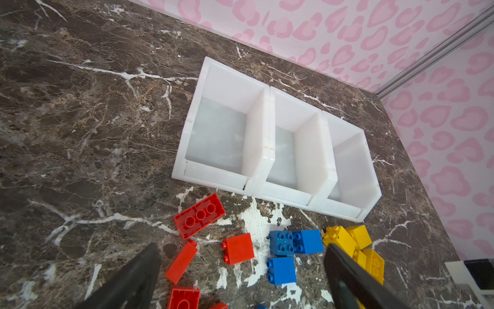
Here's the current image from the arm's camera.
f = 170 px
Prompt: Starting at the red lego at pixel (199, 216) and applying the offset to the blue brick at pixel (282, 275) twice, on which side of the blue brick at pixel (282, 275) do you land, left or right?
A. right B. left
Response: A. right

Prompt: From the camera's view, is it untrue that the blue brick at pixel (282, 275) is not to the right of the red lego at pixel (199, 216)?
A. yes B. no
Response: A. yes

